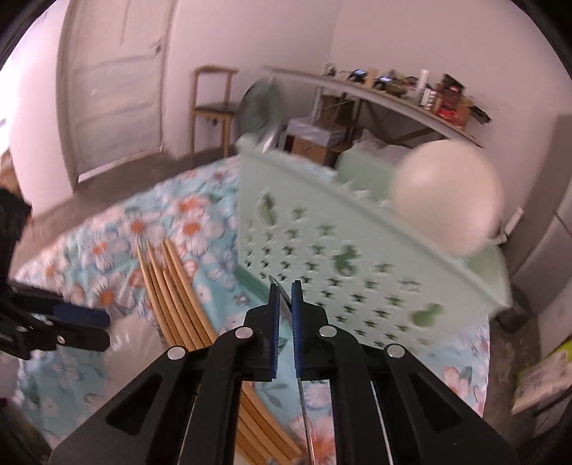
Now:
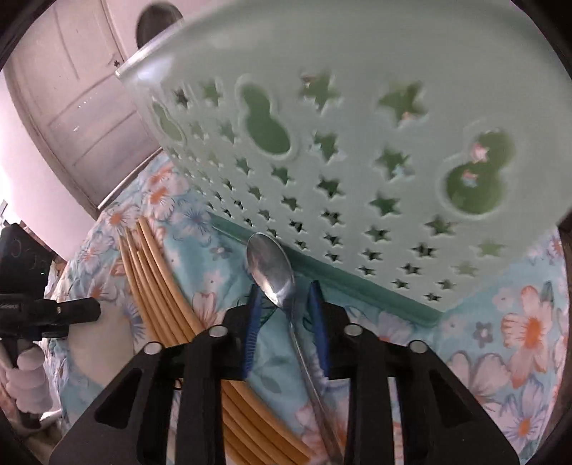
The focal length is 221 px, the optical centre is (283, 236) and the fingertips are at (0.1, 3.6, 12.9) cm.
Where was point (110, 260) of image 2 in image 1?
[126, 266]
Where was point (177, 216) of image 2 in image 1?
[209, 257]
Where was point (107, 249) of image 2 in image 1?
[122, 253]
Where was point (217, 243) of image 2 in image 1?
[239, 292]
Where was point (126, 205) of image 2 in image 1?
[151, 219]
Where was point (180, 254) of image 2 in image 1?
[210, 292]
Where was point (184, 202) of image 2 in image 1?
[215, 246]
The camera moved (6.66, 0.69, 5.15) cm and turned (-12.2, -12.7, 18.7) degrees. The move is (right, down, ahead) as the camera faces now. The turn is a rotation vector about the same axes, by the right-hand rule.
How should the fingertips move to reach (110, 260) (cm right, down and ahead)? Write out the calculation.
In image 1: (126, 266)
Lens distortion: too large to triangulate
Estimated depth ≈ 16.9 cm
Right of the camera ≈ -17.2 cm
Down from the camera ≈ 2.4 cm
From the fingertips = (right, down, depth) − fingertips = (-17.2, 2.4, 16.9) − (0.1, 3.6, 12.9) = (-17.3, -1.2, 4.0) cm
If I closed now, would that point be between the fingertips? no
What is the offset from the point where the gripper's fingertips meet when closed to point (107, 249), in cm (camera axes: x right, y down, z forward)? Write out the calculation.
In image 1: (122, 253)
Lens distortion: too large to triangulate
Estimated depth ≈ 17.8 cm
Right of the camera ≈ -18.6 cm
Down from the camera ≈ 1.4 cm
From the fingertips = (right, down, depth) − fingertips = (-18.6, 1.4, 17.8) − (0.1, 3.6, 12.9) = (-18.7, -2.2, 4.9) cm
If I closed now, would that point be between the fingertips? no
